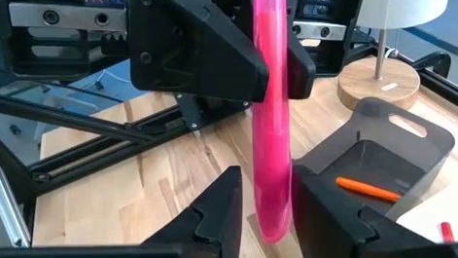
Tell me the sideways offset of the orange marker at (369, 188) relative to the end effector. Answer in centimeters. Round it. right by 17 cm
How far must the jaws travel forward to reach the level of the orange marker at (369, 188), in centimeters? Round it. 29 cm
